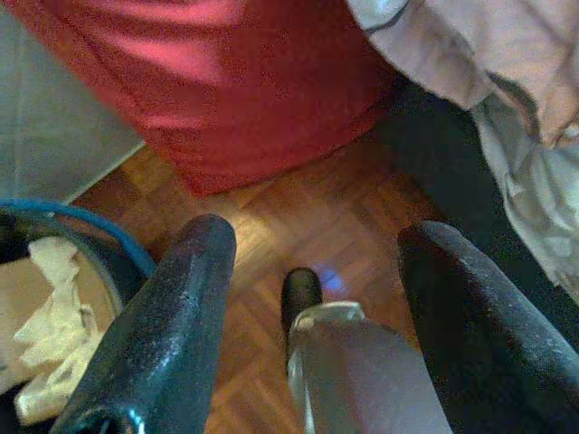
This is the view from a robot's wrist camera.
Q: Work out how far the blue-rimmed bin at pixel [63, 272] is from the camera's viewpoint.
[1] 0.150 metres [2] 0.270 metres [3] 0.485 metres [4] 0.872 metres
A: 3
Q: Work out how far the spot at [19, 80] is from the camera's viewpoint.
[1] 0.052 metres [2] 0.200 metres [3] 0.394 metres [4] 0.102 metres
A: 3
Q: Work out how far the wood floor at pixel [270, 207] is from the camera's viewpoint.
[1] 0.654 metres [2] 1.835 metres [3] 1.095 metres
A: 1
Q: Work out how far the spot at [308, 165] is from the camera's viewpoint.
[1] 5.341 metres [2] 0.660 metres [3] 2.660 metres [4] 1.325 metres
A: 2
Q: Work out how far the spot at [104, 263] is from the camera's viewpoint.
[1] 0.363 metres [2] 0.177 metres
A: 1
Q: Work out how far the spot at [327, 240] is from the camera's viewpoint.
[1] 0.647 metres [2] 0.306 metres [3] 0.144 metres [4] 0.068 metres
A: 1
